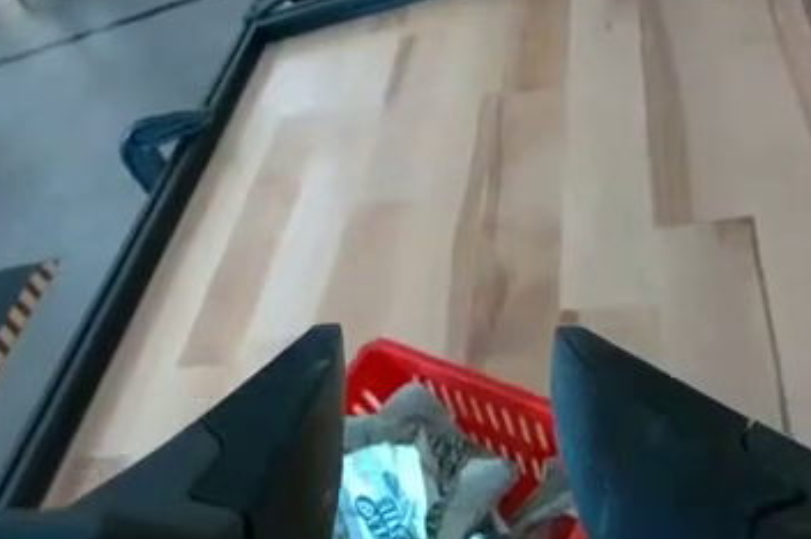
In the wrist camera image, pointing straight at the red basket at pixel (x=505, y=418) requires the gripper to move down.
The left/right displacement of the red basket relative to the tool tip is 1.3 inches to the right.
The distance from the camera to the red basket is 10.6 inches.
